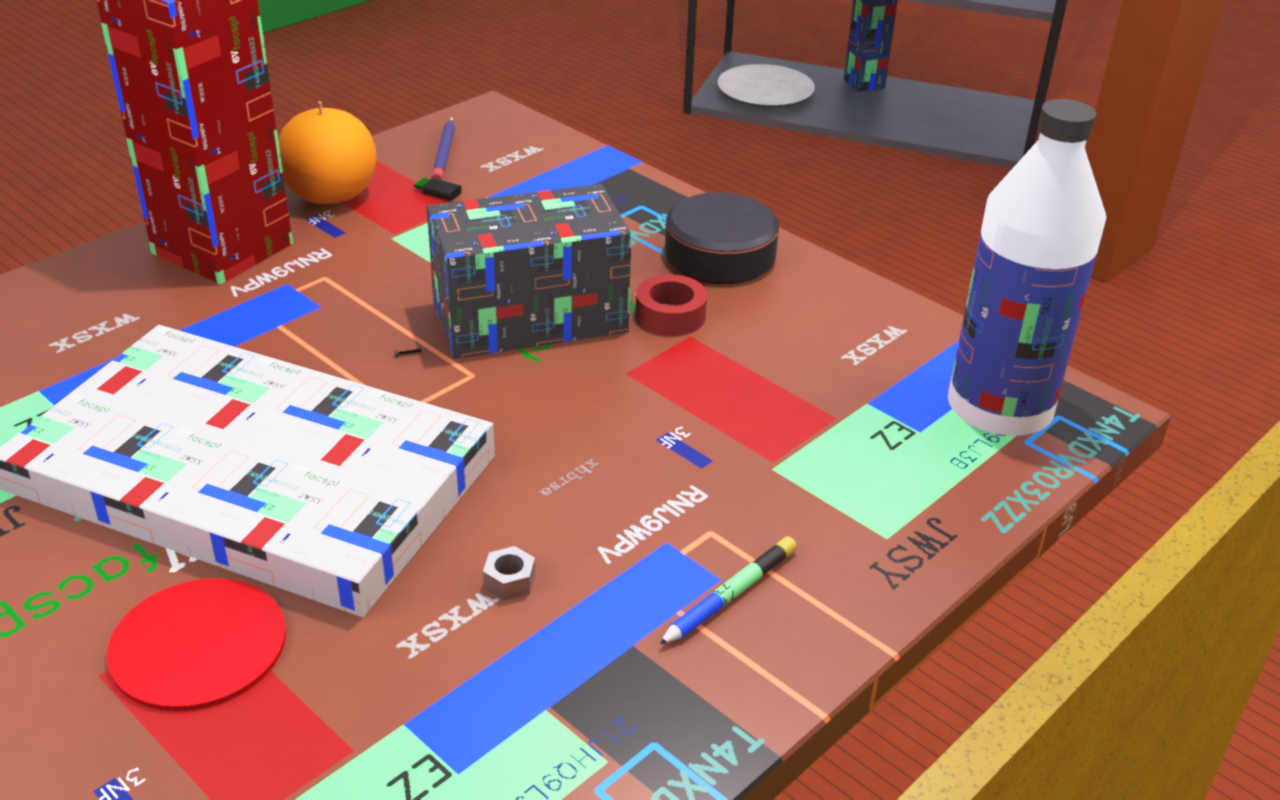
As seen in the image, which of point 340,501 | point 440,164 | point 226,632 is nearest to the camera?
point 226,632

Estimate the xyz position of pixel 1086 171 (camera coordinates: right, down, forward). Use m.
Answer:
(0.258, -0.132, 0.793)

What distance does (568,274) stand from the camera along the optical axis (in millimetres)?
919

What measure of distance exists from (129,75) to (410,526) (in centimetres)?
40.2

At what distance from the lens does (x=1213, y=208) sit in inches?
102.57

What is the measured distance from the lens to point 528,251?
2.950 ft

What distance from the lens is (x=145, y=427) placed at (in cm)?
82.1

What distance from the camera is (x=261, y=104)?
3.177 ft

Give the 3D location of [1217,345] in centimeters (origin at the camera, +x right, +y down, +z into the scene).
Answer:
(94.1, -8.9, 223.5)

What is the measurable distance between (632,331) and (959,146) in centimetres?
195.1

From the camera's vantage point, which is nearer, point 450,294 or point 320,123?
point 450,294

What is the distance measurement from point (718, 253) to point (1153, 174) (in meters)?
1.564

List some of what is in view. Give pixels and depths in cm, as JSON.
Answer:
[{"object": "coaster", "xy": [196, 644], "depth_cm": 71.6}, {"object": "bottle", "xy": [1030, 280], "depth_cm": 81.3}]

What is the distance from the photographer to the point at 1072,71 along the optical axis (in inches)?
122.11

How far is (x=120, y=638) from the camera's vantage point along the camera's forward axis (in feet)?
2.355

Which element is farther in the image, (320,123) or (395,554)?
(320,123)

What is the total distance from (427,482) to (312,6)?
268.5 cm

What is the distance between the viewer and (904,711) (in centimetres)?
160.7
